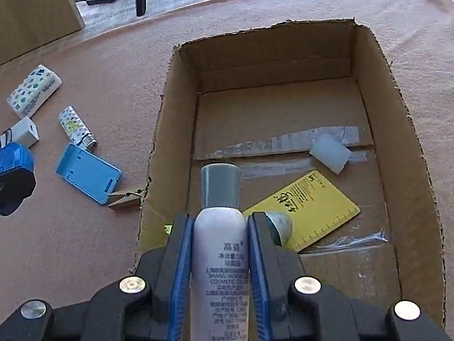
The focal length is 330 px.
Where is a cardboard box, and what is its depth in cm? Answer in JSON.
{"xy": [248, 99], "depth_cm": 30.3}
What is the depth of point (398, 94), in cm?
19.5
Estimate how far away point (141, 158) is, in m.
0.30
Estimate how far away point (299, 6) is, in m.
0.38
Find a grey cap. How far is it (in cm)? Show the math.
Pixel: (218, 178)
Edges: (201, 185), (240, 186)
Apparent span = sqrt((240 - 201)^2 + (186 - 185)^2) = 39 px
True span ≈ 1.5 cm
Depth = focal length * true span / apparent span = 330 * 1.5 / 39 = 12.7 cm
